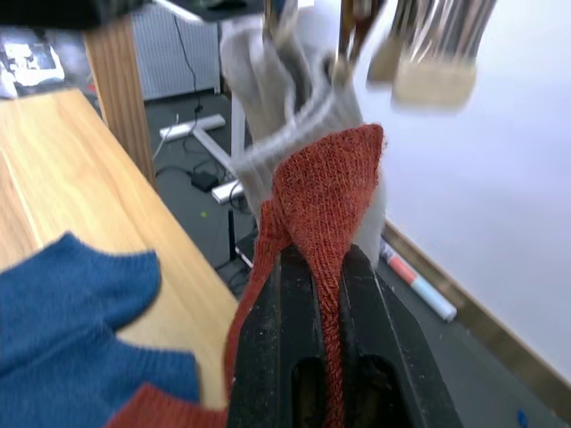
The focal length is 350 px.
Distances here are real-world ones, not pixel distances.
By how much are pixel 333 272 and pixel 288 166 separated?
0.098 ft

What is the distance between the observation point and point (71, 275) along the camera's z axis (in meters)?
0.258

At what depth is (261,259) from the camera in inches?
3.78

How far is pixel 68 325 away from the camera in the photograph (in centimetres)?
22.6

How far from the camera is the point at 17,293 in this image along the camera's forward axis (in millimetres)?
240

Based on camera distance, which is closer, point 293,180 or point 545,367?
point 293,180

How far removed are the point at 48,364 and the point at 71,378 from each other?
1.6cm

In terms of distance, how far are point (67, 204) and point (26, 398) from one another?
174 millimetres

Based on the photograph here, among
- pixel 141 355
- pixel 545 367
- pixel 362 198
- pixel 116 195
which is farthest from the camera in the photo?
pixel 545 367

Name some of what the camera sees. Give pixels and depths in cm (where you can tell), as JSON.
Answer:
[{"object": "light grey sock", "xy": [268, 79]}, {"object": "rust red sock", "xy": [326, 178], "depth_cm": 8.3}]

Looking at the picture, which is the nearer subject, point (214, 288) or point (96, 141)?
point (214, 288)

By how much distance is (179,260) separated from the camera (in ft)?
0.913

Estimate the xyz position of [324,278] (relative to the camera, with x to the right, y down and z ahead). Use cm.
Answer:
(0.8, 1.4, 7.2)

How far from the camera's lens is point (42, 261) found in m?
0.264

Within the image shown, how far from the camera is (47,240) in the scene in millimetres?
282

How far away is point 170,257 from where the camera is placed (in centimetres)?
28.0

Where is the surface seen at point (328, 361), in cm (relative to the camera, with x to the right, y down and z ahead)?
(0.8, 2.8, 6.3)

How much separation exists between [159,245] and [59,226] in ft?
0.296
